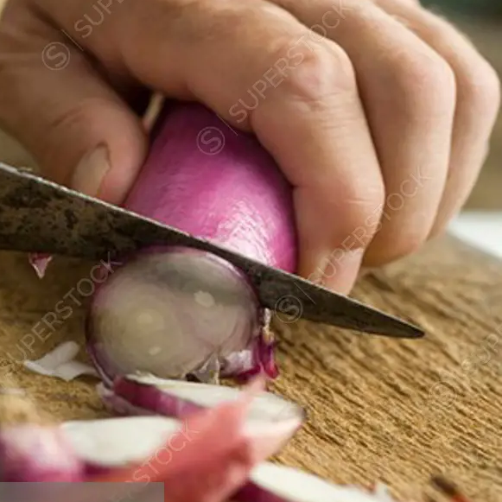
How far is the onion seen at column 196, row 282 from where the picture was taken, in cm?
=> 41.2 cm
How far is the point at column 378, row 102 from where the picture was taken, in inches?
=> 18.1 in
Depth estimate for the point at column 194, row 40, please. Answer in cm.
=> 46.4 cm
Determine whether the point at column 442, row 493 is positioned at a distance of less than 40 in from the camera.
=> Yep
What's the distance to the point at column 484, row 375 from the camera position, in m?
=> 0.456 m
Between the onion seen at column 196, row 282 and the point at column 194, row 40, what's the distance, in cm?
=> 8.0 cm
